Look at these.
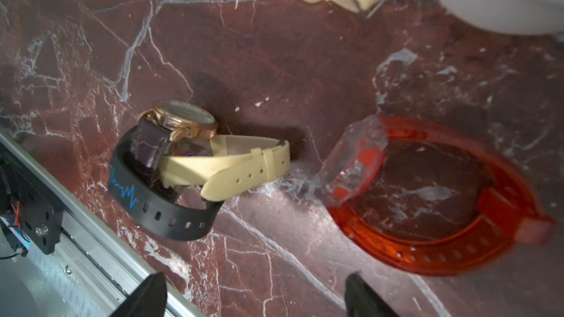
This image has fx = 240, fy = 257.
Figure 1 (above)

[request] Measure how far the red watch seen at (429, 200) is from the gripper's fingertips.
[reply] about 9.5 centimeters
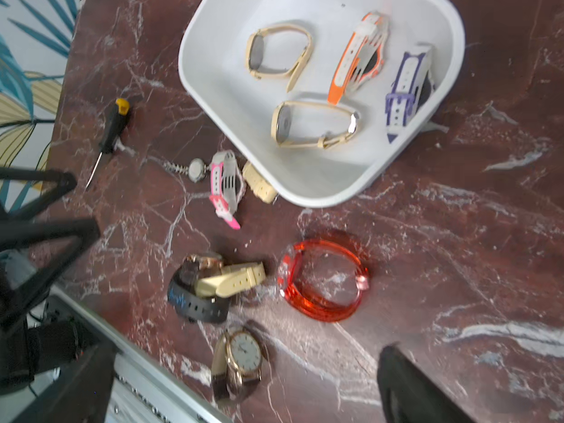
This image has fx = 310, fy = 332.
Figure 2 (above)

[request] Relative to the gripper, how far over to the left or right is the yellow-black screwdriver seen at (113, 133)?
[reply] 19.9 centimeters to the left
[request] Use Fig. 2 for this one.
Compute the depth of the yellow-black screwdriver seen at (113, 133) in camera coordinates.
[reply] about 48.0 centimeters
